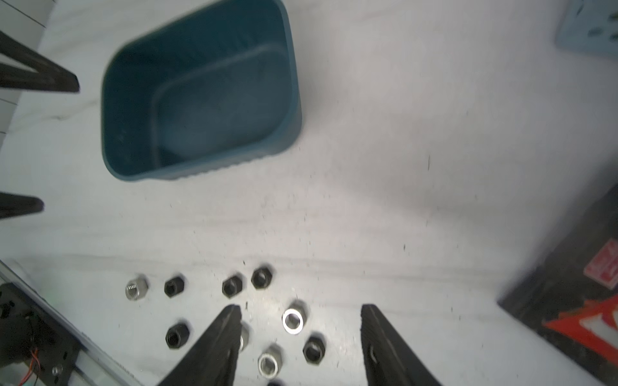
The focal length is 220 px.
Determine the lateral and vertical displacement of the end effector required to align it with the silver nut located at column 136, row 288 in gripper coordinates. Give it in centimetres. Left 22.6 centimetres, down 15.2 centimetres.
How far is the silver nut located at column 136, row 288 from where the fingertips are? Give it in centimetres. 30.8 centimetres.
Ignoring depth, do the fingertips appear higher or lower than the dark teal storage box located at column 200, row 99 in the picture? Lower.
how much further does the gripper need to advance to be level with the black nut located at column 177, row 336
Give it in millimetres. 104 millimetres.
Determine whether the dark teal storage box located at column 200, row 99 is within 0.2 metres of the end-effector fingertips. Nope.
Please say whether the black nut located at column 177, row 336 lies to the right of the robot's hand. Nope.
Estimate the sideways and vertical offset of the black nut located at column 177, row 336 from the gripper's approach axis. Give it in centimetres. Left 15.7 centimetres, down 18.5 centimetres.
